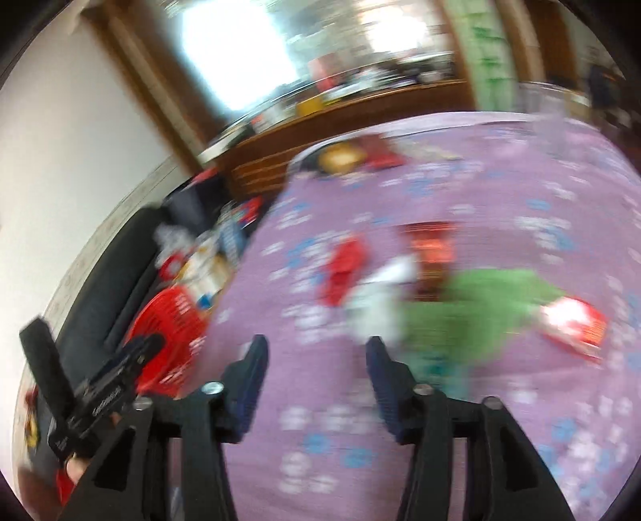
Depth reading at the point located at (377, 309)? Use metres. 0.197 m
Estimate the true distance between the point located at (377, 309) and the spot at pixel (307, 88). Use metres. 0.983 m
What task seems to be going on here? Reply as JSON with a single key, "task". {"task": "picking up or sorting small items on a table"}
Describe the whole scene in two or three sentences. A blurry, tilted view shows a table covered with a purple floral cloth, with red packets, a green crumpled item and other small things on it. Black gripper jaws reach in from the bottom edge. To the left are a dark seat with assorted items on it and a pale wall, and a wooden-framed mirror or window is at the back.
How much distance separates the camera from the spot at pixel (119, 167)? Use metres. 1.023 m
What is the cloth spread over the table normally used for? Covering and protecting a table
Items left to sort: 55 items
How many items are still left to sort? 55 items
